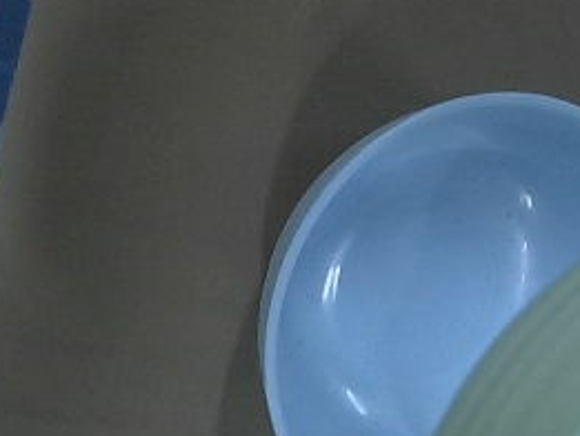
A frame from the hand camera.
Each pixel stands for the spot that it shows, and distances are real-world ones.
Give an estimate of the distance between the spot at (492, 259) and the spot at (316, 383).

2.8 inches

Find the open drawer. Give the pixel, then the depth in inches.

not in this picture

Need depth of the blue bowl at (430, 323) from the camera.

13.1 inches

Has the spot at (363, 241) got more than 20 inches of space between it and the camera?

no

